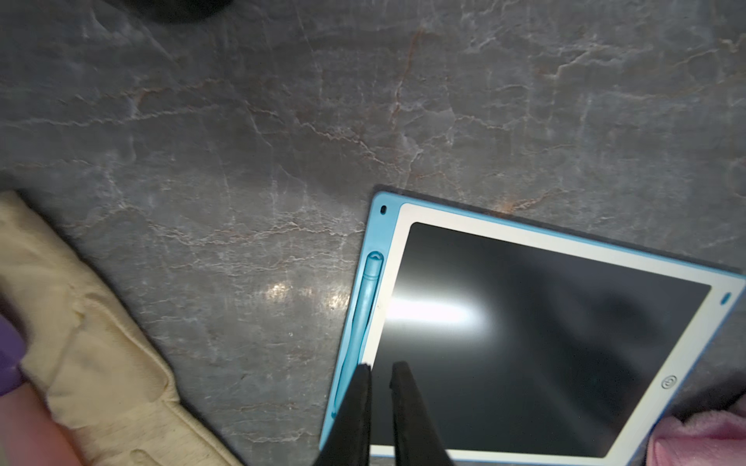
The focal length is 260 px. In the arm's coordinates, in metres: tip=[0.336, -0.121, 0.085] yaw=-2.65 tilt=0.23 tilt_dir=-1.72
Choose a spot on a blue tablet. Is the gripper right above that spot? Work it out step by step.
Blue tablet: at (550, 332)
Going straight down, the gripper lands at: (358, 285)
Error right in the image ≈ 0.136 m
Error up in the image ≈ -0.045 m
Image right, in the arm's axes = (cos(yaw), sin(yaw)) = (cos(-2.65), sin(-2.65)) = (-0.882, -0.472)
Image up, in the arm's axes = (-sin(yaw), cos(yaw)) = (0.472, -0.882)
Move = error right · image right + error up · image up = 0.136 · (-0.882, -0.472) + (-0.045) · (0.472, -0.882) = (-0.141, -0.025) m
Target = tip + move = (0.336, -0.121) + (-0.141, -0.025) = (0.195, -0.146) m
Length of the move = √((-0.141)² + (-0.025)²) = 0.143 m
Lined up (within 0.02 m)? 0.143 ≥ 0.02, so no
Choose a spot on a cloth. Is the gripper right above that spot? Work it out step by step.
Cloth: at (91, 364)
Going straight down, the gripper lands at: (358, 285)
Error right in the image ≈ -0.152 m
Error up in the image ≈ -0.036 m
Image right, in the arm's axes = (cos(yaw), sin(yaw)) = (cos(-2.65), sin(-2.65)) = (-0.882, -0.472)
Image up, in the arm's axes = (-sin(yaw), cos(yaw)) = (0.472, -0.882)
Move = error right · image right + error up · image up = -0.152 · (-0.882, -0.472) + (-0.036) · (0.472, -0.882) = (0.117, 0.103) m
Target = tip + move = (0.336, -0.121) + (0.117, 0.103) = (0.453, -0.018) m
Length of the move = √(0.117² + 0.103²) = 0.156 m
Lined up (within 0.02 m)? 0.156 ≥ 0.02, so no
